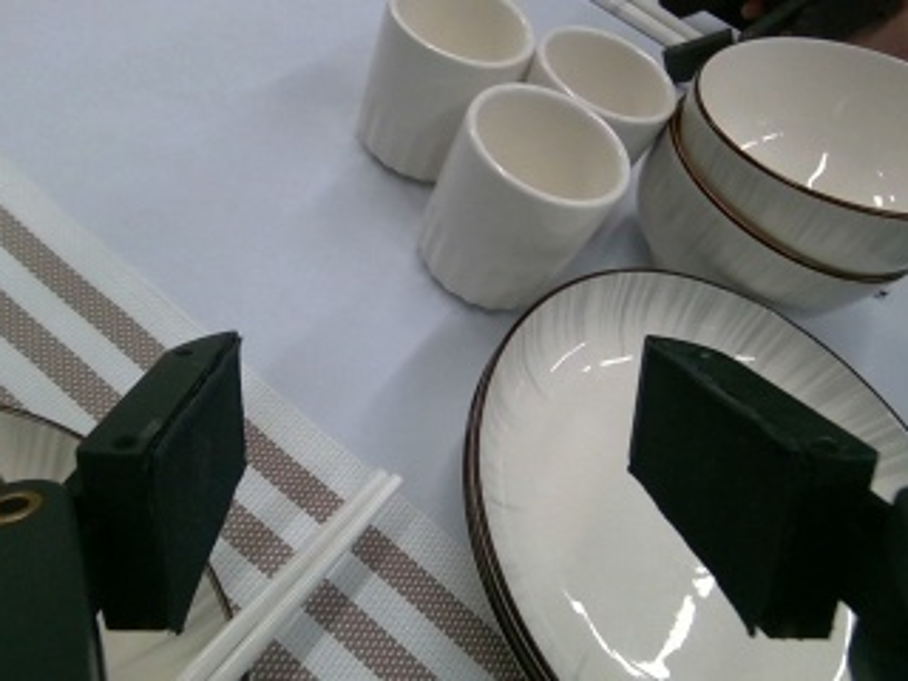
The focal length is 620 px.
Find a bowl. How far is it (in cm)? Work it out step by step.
Pixel: (710, 245)
Endpoints: (642, 171), (838, 306)
Span in the image = sqrt((838 - 642)^2 + (306 - 171)^2) = 238 px
Actual span ≈ 9.4 cm
Depth = focal length * actual span / span in the image = 620 * 9.4 / 238 = 24.5 cm
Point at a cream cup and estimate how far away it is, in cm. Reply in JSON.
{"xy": [588, 63], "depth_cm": 27.8}
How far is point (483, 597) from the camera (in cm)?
19.8
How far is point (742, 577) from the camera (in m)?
0.076
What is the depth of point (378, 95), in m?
0.266
